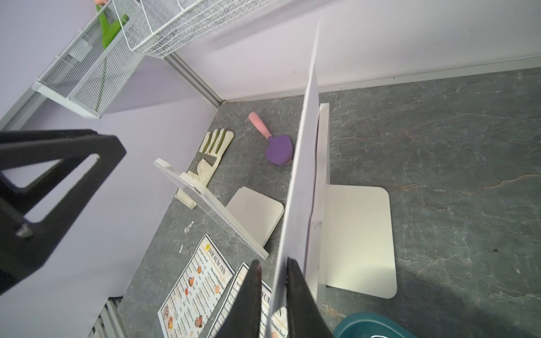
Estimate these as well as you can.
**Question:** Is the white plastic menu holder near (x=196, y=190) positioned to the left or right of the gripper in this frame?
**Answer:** To center on the white plastic menu holder near (x=196, y=190), the arm must translate left.

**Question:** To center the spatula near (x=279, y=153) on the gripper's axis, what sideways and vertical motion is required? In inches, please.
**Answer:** To center the spatula near (x=279, y=153) on the tool axis, the gripper moves 0.6 inches to the right and 3.8 inches down.

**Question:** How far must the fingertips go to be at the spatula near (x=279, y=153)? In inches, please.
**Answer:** The spatula near (x=279, y=153) is located 14.9 inches from the end effector's fingertips.

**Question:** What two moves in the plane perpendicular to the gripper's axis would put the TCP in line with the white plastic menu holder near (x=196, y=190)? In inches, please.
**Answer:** Aligning the claw with the white plastic menu holder near (x=196, y=190) in gripper coordinates takes 3.9 inches to the left and 2.0 inches down.

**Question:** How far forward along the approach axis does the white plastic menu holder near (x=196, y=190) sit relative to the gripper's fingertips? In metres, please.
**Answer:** Along the gripper's pointing direction, the white plastic menu holder near (x=196, y=190) lies ahead of the fingertips by 0.143 metres.

